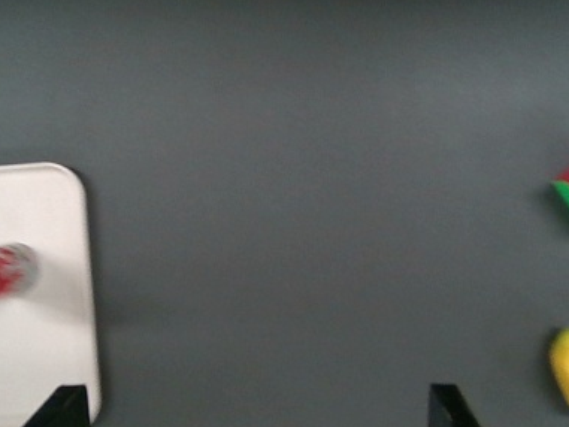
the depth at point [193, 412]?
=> approx. 573 millimeters
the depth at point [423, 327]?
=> approx. 556 millimeters
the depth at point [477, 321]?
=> approx. 553 millimeters
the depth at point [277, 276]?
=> approx. 563 millimeters
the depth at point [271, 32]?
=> approx. 554 millimeters
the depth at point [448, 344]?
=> approx. 555 millimeters
